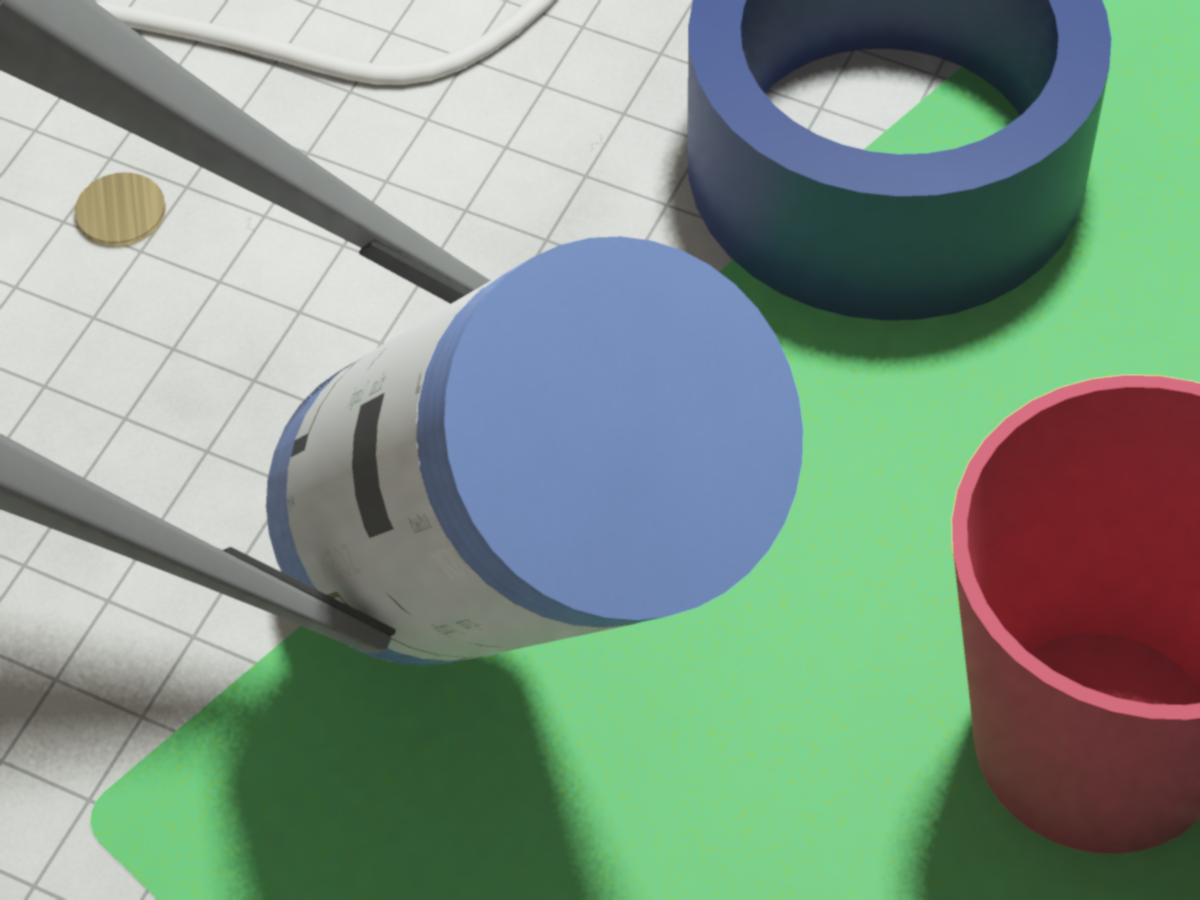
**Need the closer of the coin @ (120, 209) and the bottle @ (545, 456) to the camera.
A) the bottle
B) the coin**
A

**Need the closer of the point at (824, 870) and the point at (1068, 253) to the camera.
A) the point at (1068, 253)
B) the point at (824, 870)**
B

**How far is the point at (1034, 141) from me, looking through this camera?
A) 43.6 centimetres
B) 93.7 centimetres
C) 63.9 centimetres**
C

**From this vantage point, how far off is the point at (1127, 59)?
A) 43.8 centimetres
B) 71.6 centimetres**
B

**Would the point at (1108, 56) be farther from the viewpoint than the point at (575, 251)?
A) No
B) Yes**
B

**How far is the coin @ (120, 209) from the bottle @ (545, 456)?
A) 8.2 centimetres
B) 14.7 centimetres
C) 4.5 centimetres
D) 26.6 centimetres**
D

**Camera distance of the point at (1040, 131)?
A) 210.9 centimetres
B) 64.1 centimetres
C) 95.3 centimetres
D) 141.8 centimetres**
B

